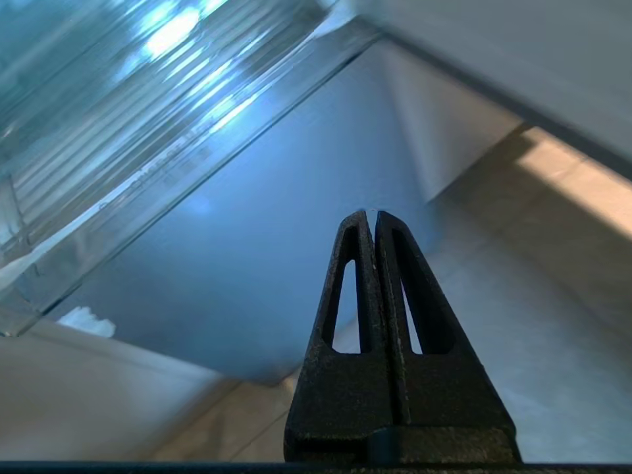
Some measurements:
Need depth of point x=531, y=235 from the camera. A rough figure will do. It's about 107 cm away.
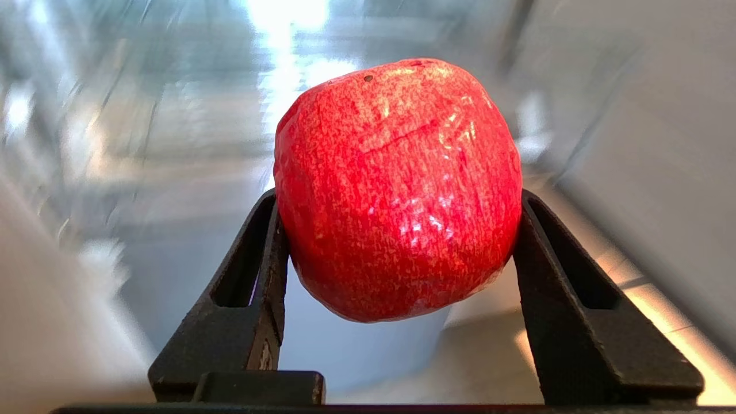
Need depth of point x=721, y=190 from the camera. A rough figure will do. It's about 26 cm away.
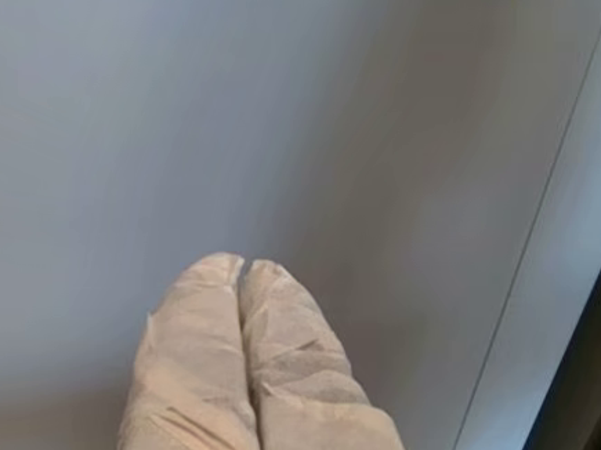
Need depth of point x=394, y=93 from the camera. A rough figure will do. It's about 47 cm away.
